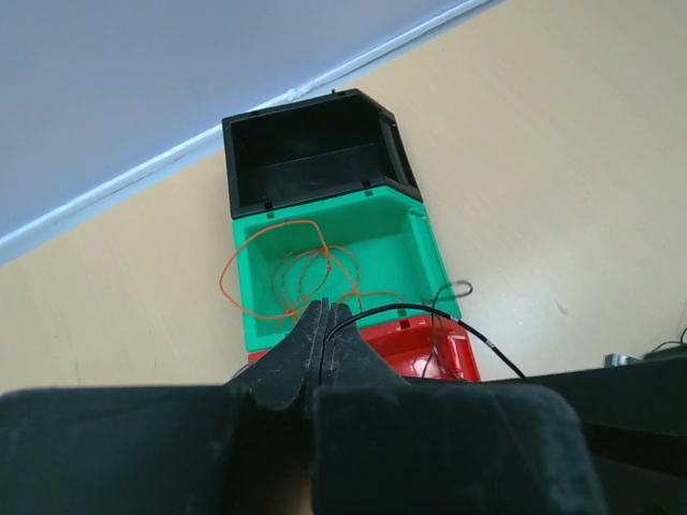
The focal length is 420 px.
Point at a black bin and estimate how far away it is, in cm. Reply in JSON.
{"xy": [330, 145], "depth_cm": 47.0}
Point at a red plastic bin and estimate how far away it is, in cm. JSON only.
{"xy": [402, 342], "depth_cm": 34.3}
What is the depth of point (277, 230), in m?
0.38
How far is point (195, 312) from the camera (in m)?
0.42
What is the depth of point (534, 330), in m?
0.39
